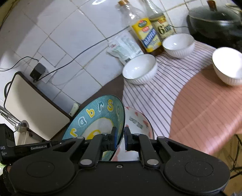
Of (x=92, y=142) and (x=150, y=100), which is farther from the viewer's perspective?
(x=150, y=100)

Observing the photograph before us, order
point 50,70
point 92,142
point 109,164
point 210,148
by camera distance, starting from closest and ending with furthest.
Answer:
point 109,164, point 92,142, point 210,148, point 50,70

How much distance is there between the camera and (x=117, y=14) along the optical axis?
29.7 centimetres

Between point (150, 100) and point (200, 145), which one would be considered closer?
point (200, 145)

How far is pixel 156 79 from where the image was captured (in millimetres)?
331

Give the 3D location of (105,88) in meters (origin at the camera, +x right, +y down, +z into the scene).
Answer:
(-0.059, -0.059, 0.455)

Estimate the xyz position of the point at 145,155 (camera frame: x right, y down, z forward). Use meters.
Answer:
(0.016, 0.033, 0.062)

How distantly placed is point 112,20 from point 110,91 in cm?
26.4

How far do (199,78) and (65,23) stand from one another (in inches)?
17.51

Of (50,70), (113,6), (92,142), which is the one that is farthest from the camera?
(50,70)

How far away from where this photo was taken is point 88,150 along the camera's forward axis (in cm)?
6.8

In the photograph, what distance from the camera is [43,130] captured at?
18.00 inches

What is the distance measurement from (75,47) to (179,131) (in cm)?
39.9

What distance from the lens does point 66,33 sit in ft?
0.975

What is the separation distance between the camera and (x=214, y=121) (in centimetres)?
16.4

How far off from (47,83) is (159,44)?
0.458 metres

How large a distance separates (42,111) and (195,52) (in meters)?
0.645

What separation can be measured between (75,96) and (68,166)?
1.471 ft

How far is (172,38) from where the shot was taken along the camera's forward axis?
0.314 meters

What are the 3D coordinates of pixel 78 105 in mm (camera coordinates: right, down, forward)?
(-186, 10, 488)

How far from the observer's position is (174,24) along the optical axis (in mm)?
343

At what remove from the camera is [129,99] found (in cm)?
34.1

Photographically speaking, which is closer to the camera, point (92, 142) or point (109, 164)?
point (109, 164)
